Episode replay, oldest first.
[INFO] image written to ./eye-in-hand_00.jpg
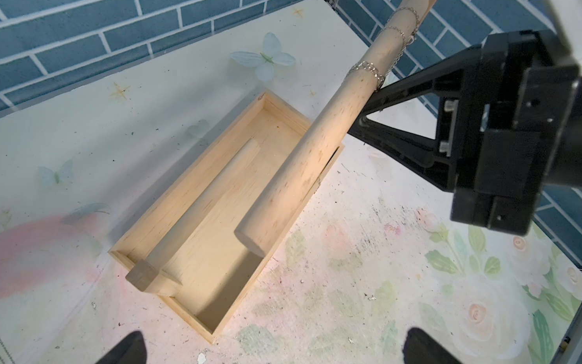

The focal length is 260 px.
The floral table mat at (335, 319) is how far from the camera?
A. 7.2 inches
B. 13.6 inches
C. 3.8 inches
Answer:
B. 13.6 inches
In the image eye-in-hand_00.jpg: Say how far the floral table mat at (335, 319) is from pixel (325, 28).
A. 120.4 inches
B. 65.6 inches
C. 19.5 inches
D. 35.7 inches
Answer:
C. 19.5 inches
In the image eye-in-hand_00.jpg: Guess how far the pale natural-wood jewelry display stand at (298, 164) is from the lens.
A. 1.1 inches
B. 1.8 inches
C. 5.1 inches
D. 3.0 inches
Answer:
C. 5.1 inches
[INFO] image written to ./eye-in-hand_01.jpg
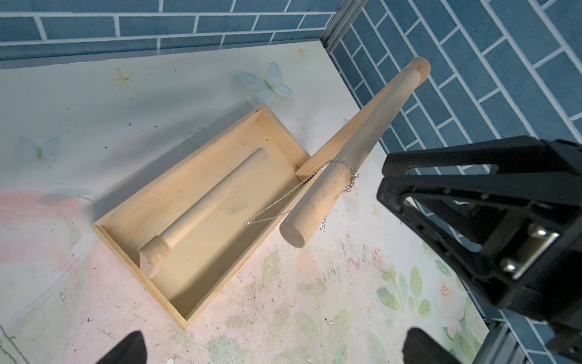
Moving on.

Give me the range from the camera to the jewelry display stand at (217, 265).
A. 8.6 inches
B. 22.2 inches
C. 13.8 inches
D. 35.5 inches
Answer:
C. 13.8 inches
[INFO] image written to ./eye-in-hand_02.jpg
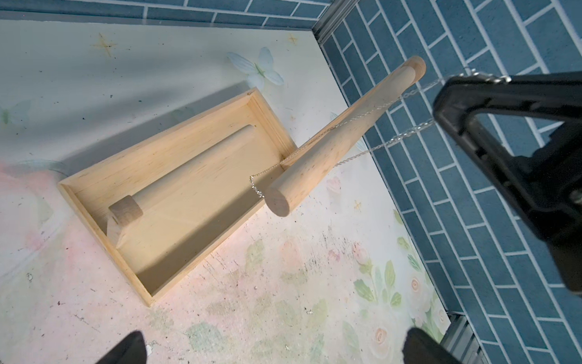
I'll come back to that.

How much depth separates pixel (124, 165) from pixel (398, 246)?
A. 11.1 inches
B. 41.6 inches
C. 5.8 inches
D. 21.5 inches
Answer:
A. 11.1 inches
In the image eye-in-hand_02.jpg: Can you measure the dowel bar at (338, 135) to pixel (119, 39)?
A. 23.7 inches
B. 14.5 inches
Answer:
B. 14.5 inches
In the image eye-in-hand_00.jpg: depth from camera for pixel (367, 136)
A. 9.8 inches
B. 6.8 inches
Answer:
B. 6.8 inches
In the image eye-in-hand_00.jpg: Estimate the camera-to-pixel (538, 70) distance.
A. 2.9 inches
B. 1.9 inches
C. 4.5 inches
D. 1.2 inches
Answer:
C. 4.5 inches
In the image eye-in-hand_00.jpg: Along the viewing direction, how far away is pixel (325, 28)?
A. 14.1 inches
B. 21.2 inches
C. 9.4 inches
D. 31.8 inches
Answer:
B. 21.2 inches
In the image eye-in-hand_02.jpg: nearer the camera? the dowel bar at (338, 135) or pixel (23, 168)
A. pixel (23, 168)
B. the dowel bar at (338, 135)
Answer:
B. the dowel bar at (338, 135)
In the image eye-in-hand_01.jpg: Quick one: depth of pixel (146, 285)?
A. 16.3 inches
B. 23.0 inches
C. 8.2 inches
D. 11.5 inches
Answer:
D. 11.5 inches
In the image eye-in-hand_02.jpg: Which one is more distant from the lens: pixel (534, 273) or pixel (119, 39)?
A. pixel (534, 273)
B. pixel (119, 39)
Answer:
A. pixel (534, 273)
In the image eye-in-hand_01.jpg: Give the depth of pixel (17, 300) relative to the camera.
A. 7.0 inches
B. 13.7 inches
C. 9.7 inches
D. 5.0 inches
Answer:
C. 9.7 inches
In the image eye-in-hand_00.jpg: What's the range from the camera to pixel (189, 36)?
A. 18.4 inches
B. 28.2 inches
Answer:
A. 18.4 inches
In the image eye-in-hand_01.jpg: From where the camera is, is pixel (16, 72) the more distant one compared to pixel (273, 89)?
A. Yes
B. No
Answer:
B. No
